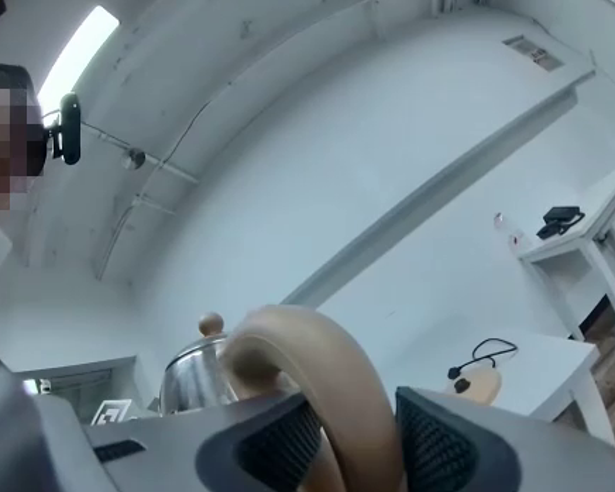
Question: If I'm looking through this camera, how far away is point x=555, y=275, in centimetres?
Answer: 75.7cm

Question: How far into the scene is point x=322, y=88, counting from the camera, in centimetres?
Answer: 170.6cm

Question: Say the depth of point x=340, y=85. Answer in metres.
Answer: 1.631m

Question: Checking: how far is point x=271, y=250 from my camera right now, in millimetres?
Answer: 1506mm

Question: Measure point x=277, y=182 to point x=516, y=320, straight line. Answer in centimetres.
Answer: 190.0cm

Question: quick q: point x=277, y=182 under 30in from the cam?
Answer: no

